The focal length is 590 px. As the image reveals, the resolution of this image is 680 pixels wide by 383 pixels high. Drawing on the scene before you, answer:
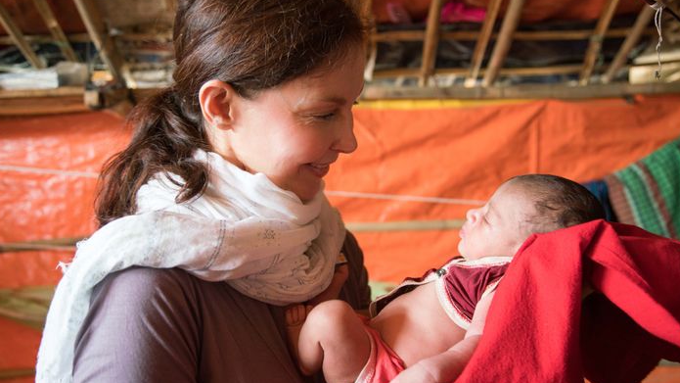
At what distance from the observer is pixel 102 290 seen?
80cm

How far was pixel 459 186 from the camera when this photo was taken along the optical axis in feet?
8.61

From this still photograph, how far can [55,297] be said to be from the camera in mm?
849

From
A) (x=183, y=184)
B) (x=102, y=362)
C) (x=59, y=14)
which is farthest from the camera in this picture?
(x=59, y=14)

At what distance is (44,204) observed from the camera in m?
2.43

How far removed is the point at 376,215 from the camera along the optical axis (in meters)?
2.61

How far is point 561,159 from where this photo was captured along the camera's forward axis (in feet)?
8.59

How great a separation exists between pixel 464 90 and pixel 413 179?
18.7 inches

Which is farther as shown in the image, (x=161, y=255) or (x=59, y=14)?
(x=59, y=14)

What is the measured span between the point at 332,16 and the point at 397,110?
5.78 feet

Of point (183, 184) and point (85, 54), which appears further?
point (85, 54)

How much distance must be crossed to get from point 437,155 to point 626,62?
3.54 feet

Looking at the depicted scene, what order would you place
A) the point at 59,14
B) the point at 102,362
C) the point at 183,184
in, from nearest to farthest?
the point at 102,362 < the point at 183,184 < the point at 59,14

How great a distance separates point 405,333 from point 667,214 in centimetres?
193

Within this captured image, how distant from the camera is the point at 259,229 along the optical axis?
0.91 metres

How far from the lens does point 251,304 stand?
93 cm

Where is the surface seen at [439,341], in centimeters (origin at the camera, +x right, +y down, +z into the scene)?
(16, 24, 96)

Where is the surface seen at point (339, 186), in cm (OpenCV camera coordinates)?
(0, -2, 260)

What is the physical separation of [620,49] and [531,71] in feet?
1.33

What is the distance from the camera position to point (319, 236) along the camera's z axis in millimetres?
1107

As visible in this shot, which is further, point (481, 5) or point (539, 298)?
point (481, 5)

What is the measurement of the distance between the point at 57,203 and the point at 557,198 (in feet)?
6.96

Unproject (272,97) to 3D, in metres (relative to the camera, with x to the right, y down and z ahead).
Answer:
(-0.10, -0.14, 0.88)
